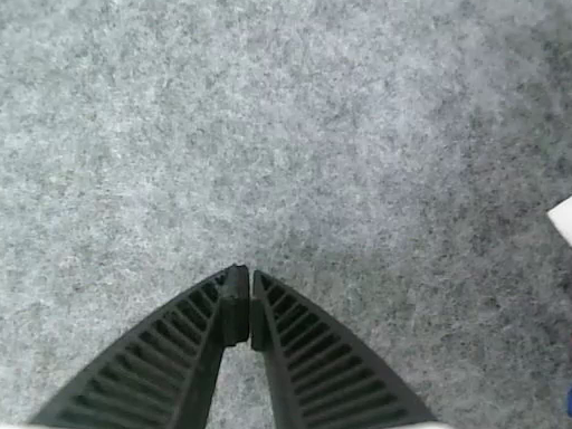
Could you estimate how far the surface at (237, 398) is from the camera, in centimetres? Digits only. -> 13.7
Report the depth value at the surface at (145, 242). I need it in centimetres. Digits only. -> 14.0
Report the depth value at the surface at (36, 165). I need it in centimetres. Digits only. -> 14.2
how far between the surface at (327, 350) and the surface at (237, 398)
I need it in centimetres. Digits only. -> 5.1
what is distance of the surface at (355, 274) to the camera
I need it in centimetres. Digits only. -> 13.9
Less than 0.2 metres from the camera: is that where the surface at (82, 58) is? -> Yes.
